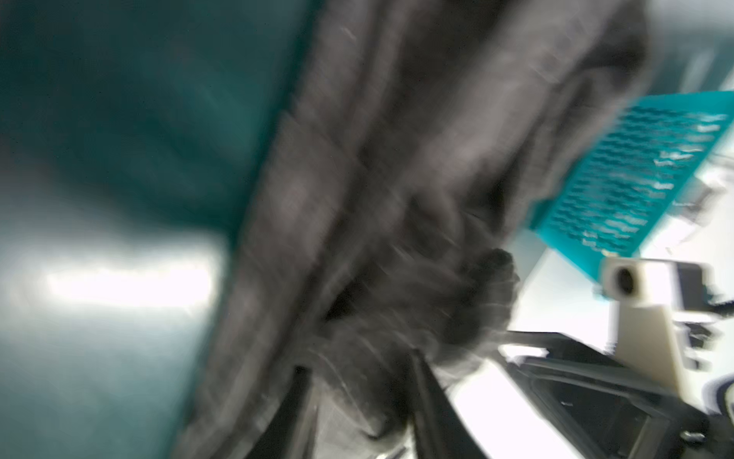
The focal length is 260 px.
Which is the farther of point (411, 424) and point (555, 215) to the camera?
point (555, 215)

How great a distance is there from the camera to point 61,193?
0.059m

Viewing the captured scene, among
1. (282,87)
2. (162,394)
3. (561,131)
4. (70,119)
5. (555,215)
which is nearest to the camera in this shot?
(70,119)

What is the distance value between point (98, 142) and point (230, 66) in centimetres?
3.5

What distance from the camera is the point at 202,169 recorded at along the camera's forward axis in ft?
0.247

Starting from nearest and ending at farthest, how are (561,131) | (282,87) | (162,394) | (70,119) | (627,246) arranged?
1. (70,119)
2. (282,87)
3. (162,394)
4. (561,131)
5. (627,246)

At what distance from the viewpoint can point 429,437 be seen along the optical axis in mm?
67

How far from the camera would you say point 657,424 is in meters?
0.157

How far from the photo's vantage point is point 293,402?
0.231 ft

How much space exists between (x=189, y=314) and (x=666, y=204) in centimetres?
42.8

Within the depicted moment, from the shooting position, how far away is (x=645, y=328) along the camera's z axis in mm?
185

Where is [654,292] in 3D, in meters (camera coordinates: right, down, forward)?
(0.195, 0.040, 0.178)

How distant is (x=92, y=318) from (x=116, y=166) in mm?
45

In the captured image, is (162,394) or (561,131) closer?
(162,394)

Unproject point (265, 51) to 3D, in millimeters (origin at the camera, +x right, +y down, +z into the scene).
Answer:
(-28, -47, 71)

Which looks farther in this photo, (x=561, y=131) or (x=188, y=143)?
(x=561, y=131)

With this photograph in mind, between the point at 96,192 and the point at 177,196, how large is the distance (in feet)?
0.054

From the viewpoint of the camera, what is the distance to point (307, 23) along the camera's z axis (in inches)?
2.91

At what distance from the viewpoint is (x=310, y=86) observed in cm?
8.2

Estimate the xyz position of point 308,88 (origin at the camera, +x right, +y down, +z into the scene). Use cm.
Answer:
(-1.9, -4.2, 8.2)

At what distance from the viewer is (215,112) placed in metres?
0.071

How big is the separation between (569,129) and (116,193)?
0.218 meters

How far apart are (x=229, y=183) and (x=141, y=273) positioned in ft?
0.118
